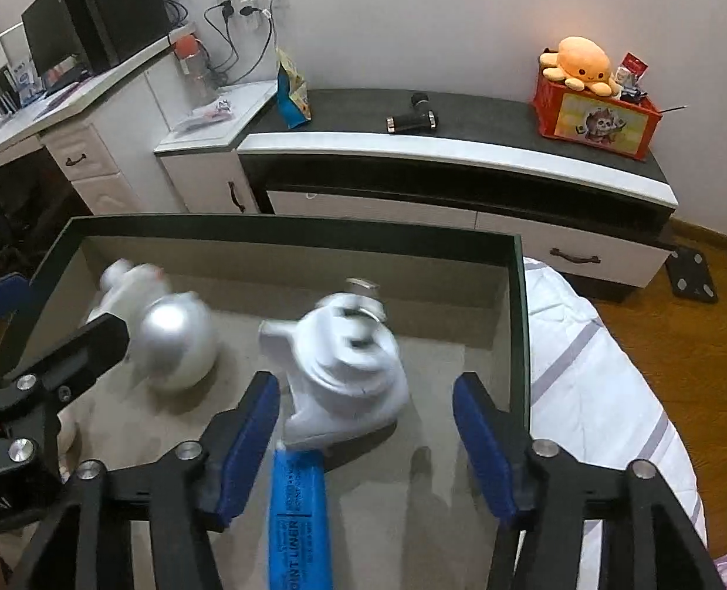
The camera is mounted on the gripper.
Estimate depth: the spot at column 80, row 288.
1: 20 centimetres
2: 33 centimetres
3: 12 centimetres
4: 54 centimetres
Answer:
1
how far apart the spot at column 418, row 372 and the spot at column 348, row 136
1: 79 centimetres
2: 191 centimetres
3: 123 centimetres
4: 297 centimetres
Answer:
1
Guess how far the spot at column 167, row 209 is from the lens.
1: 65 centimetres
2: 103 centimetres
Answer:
2
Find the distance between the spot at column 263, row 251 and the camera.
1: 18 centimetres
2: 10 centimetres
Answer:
1
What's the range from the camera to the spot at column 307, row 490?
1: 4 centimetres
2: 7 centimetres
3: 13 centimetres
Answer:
3
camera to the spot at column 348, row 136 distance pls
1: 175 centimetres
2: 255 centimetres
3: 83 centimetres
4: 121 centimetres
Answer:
3
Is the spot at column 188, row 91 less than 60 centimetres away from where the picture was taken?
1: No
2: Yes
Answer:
1
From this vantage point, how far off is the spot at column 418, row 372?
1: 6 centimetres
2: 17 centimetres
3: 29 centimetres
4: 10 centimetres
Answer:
2
